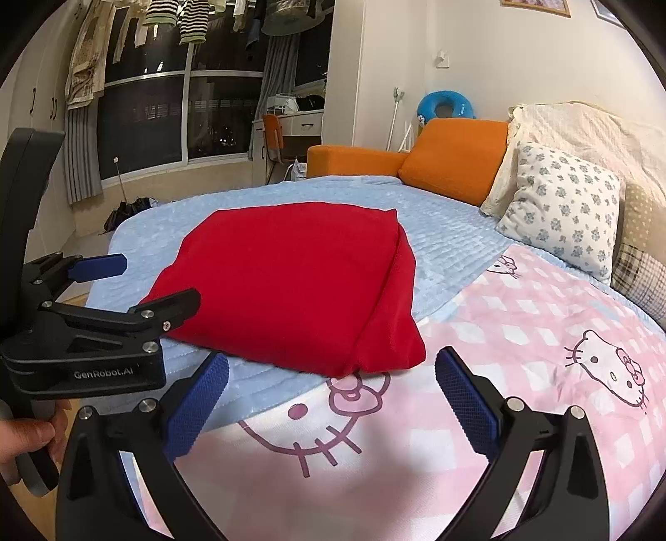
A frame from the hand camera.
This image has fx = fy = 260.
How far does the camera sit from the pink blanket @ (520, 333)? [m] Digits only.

0.256

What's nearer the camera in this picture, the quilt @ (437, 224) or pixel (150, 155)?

quilt @ (437, 224)

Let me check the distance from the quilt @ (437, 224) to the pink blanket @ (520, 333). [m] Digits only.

0.388

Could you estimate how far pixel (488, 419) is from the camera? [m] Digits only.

0.063

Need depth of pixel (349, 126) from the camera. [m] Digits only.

1.172

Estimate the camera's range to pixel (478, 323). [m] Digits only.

0.275

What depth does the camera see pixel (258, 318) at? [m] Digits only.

0.197

